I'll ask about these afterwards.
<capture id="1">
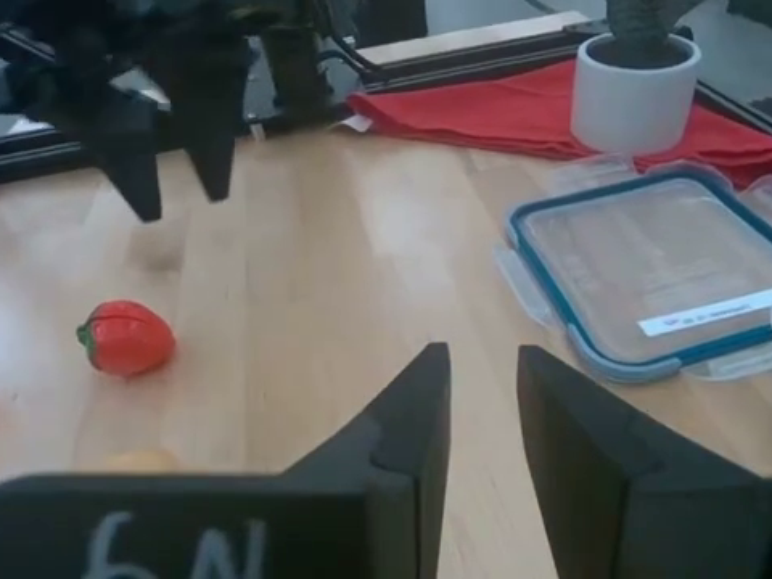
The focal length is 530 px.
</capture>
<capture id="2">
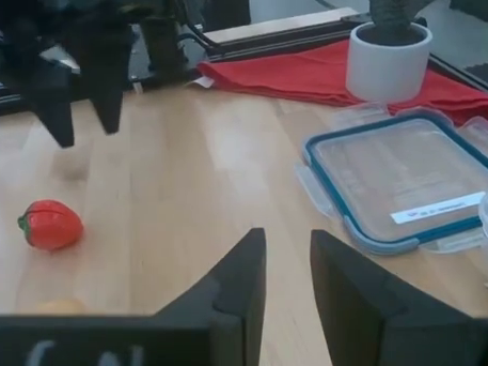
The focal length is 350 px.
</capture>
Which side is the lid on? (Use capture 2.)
right
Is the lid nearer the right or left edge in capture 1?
right
